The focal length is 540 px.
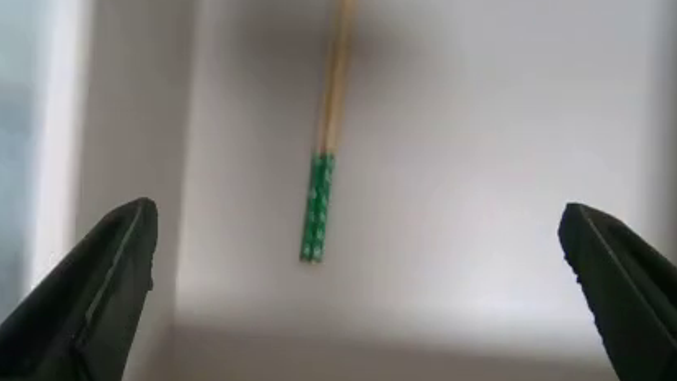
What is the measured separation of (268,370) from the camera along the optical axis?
0.35m

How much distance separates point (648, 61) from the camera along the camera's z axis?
33.6 cm

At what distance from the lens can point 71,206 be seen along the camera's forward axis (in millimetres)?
226

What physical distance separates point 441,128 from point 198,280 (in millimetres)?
186

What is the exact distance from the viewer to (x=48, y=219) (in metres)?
0.22

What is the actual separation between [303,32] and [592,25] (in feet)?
0.58

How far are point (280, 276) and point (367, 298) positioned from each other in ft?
0.19

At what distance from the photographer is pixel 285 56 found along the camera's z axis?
347 mm

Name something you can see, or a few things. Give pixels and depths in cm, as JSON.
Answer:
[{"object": "chopsticks", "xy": [332, 100], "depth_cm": 34.5}]

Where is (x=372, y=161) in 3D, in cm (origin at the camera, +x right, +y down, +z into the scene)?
(2.1, -1.8, 34.7)

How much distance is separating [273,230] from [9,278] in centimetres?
56.6

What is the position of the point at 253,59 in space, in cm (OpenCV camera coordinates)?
(-5.4, -8.2, 34.7)

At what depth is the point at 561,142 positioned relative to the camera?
0.34m

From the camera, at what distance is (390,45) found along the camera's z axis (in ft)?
1.13

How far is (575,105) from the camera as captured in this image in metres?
0.34
